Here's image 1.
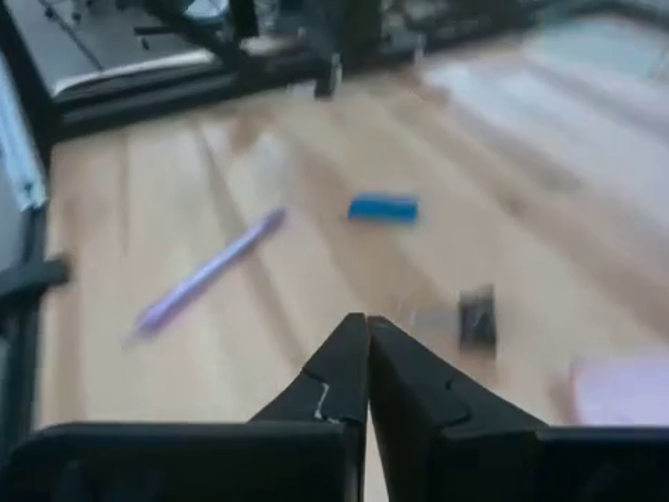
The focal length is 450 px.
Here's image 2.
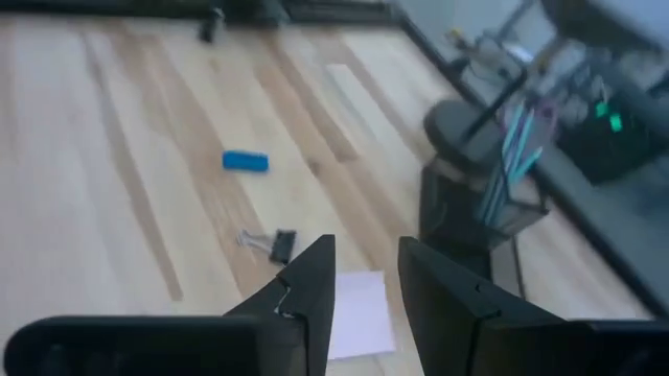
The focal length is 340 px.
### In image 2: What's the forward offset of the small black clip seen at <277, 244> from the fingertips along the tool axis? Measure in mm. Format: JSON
{"result_mm": 200}

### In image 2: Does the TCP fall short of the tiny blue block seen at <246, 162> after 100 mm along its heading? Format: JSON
{"result": true}

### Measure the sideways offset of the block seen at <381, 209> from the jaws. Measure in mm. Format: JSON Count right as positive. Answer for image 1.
{"right_mm": 31}

